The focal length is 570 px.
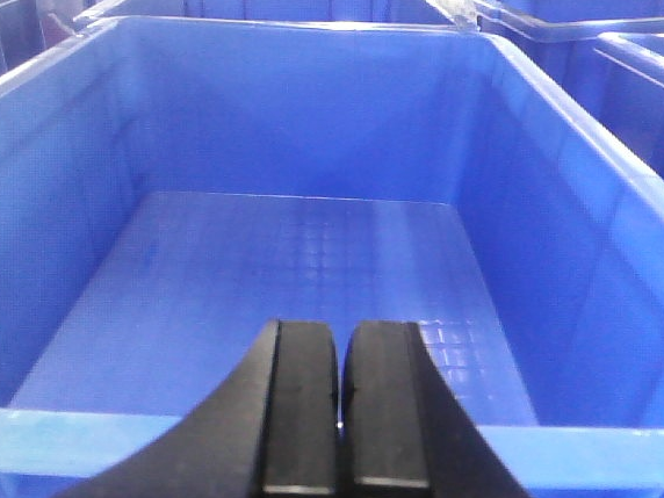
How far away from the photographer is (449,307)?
1.366 feet

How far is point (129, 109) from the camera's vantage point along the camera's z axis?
0.47 metres

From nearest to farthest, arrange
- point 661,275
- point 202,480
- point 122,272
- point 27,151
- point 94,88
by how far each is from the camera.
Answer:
point 202,480
point 661,275
point 27,151
point 94,88
point 122,272

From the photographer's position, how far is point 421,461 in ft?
0.26

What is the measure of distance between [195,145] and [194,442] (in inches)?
18.52

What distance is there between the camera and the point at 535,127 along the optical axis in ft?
1.16

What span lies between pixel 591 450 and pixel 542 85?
27.7cm

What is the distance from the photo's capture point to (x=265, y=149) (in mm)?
520

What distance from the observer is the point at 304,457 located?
79 mm

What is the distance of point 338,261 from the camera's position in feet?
1.51

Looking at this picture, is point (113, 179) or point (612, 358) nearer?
point (612, 358)

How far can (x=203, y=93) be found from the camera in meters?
0.49

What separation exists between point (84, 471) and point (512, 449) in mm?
96

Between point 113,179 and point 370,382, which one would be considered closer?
point 370,382

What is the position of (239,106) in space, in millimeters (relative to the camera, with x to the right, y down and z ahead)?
(-81, -126, 500)

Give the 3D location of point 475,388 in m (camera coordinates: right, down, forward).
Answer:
(0.087, 0.084, 0.352)

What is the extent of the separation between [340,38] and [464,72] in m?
0.11

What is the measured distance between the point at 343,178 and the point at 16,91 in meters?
0.29

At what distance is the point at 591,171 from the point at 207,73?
0.33 metres

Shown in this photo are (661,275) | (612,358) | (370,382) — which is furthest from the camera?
(612,358)

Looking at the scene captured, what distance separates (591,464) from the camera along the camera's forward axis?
13.1 cm

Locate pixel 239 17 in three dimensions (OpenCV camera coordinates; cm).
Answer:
(-14.6, -36.6, 89.8)

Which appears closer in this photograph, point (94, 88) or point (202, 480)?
point (202, 480)
